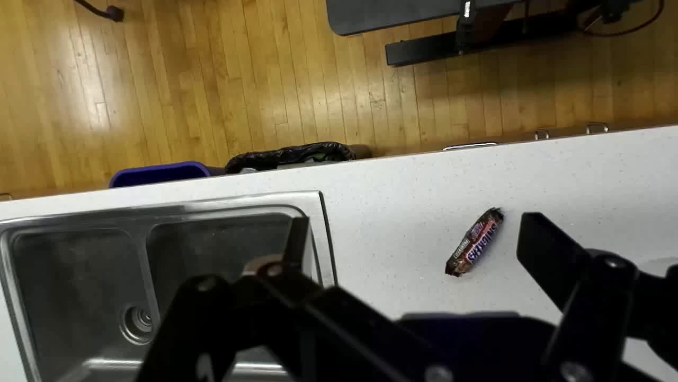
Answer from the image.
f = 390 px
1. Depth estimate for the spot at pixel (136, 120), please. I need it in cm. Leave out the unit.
177.8
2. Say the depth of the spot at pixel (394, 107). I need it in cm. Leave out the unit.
150.5
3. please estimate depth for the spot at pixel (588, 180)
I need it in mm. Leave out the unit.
581
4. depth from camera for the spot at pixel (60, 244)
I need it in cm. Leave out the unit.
99.4
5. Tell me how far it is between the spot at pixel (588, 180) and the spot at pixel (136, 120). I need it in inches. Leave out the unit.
71.0
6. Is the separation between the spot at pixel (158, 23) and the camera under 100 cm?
no
